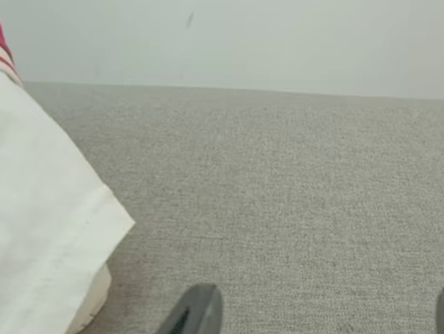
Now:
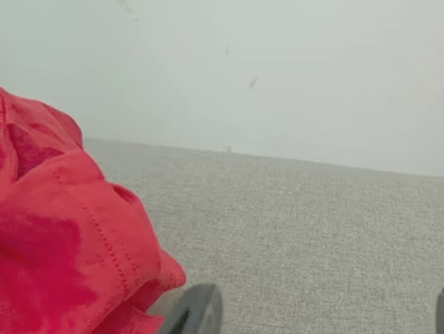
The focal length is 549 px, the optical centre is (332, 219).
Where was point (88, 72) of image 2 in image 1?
[17, 19]
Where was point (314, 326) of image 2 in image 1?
[253, 235]
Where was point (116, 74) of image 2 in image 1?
[48, 19]
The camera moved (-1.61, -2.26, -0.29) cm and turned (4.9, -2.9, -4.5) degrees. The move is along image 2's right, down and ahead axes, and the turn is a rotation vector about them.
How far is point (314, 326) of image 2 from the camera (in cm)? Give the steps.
In image 1: (253, 235)
Lens distortion: small
Corrected for the turn = (253, 235) rotated by (-4.9, 2.9, 4.5) degrees = (278, 277)
Parallax in y = 277 - 326 = -49 px
Pixels from centre = 277 - 219 = 58 px
Depth = (focal length × move down - pixels from centre × move ahead) / parallax = (549 × (-2.26) - 58 × (-0.29)) / (-49) = (-1240.74 - (-16.82)) / (-49) = -1223.92 / (-49) = 25.0 cm
